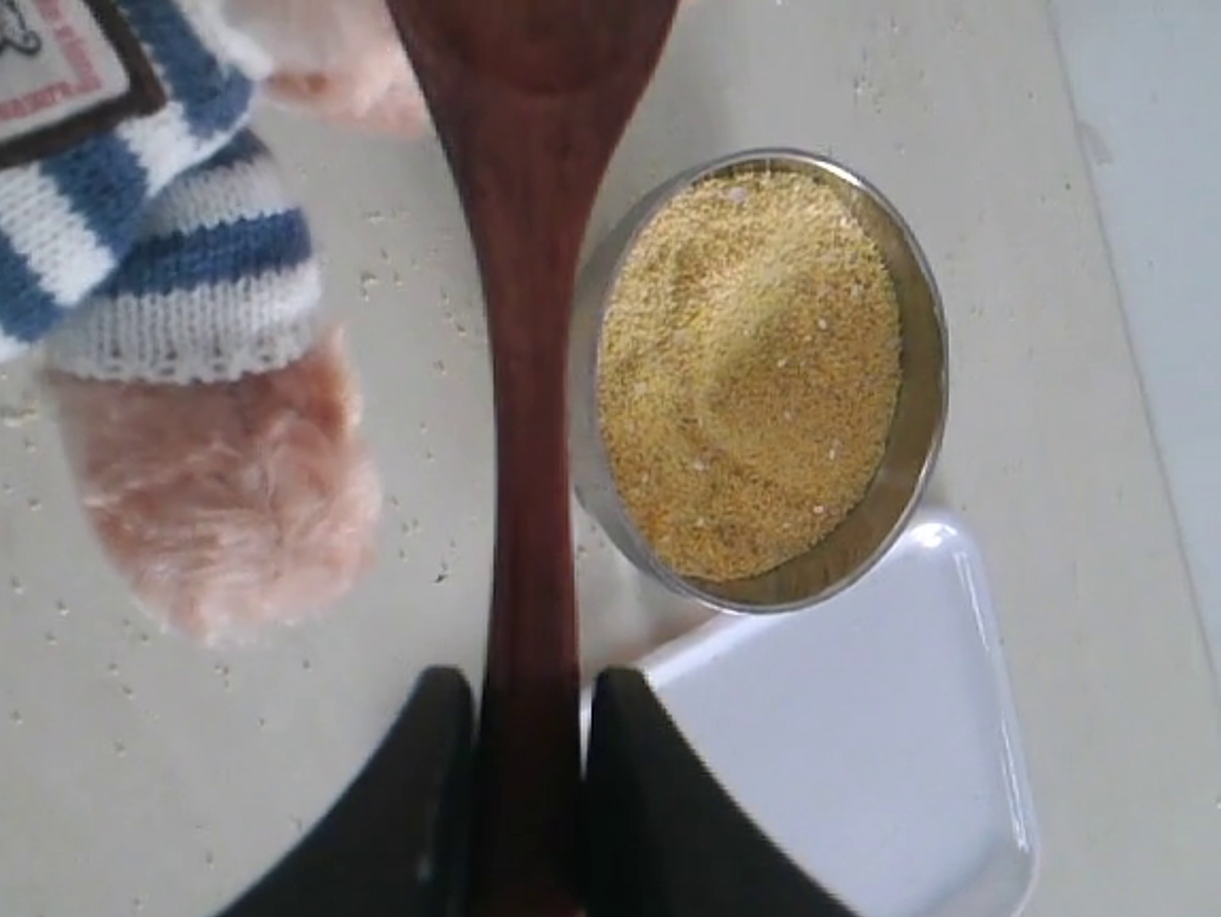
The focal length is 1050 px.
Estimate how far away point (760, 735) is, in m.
0.407
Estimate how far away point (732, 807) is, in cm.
8.8
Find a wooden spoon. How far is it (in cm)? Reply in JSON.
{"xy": [532, 84], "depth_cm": 11.3}
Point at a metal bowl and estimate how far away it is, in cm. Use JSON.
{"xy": [845, 554], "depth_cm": 34.4}
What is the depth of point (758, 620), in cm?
40.2
